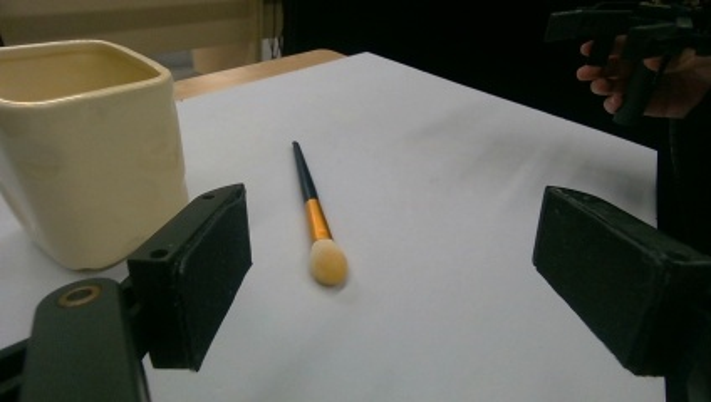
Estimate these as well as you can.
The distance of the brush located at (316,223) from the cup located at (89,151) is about 146mm.
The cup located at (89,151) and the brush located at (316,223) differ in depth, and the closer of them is the cup.
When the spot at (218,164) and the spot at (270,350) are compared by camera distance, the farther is the spot at (218,164).
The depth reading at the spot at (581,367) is 223mm.
